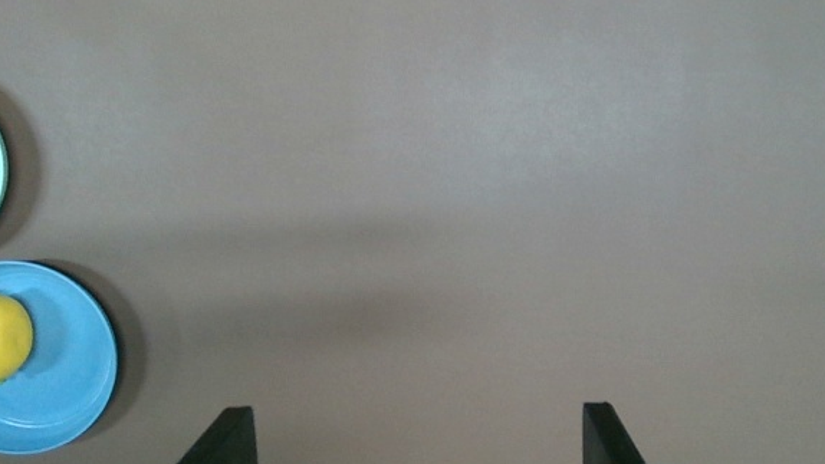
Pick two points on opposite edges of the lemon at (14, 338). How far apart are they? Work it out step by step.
Physical span: about 7.4 cm
Opposite edges: (14, 299), (14, 374)
Span in pixels = 374 - 299 = 75 px
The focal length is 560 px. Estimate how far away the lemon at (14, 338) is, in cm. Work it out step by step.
Depth = focal length * physical span / span in pixels = 560 * 7.4 / 75 = 55.3 cm
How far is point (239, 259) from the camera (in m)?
0.576
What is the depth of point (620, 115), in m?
0.565
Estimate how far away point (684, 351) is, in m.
0.589
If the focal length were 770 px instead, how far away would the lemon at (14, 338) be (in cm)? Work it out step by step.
Depth = focal length * physical span / span in pixels = 770 * 7.4 / 75 = 76.0 cm
